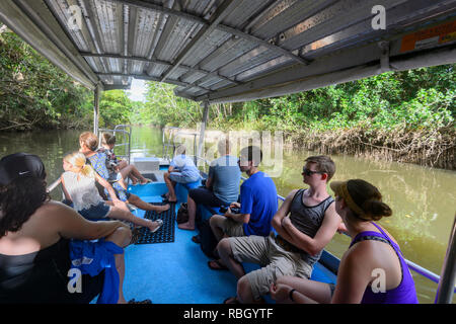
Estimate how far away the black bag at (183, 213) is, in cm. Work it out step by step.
Edges: (182, 203), (182, 223)
Physical size ≈ 32.0 cm
Size in pixels = 223 − 203 = 20 px
Focal length ≈ 220 px
Depth = focal length × physical size ÷ size in pixels = 220 × 32.0 ÷ 20 = 352.0 cm
